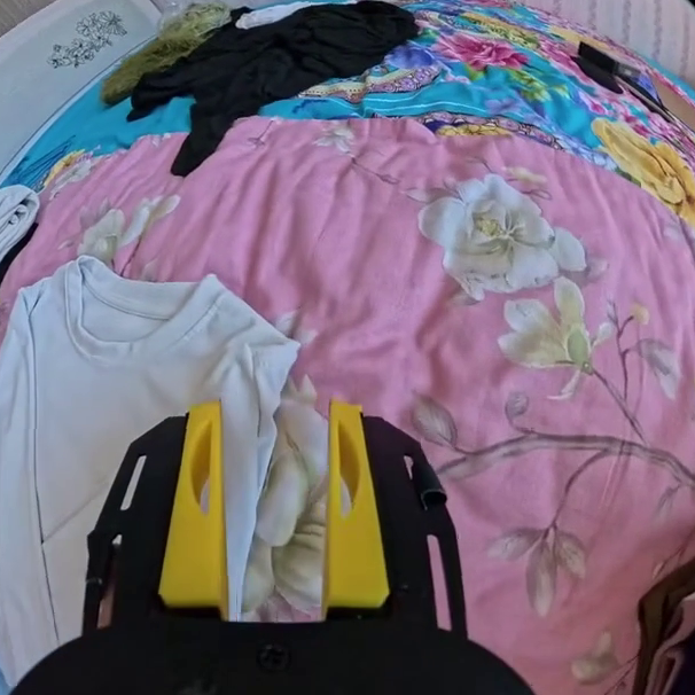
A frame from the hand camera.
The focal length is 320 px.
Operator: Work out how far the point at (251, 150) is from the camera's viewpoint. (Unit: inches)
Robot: 12.2
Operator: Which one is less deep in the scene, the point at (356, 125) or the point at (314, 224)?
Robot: point at (314, 224)
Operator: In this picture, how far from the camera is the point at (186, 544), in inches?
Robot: 2.2
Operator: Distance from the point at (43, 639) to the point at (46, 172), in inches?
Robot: 37.3
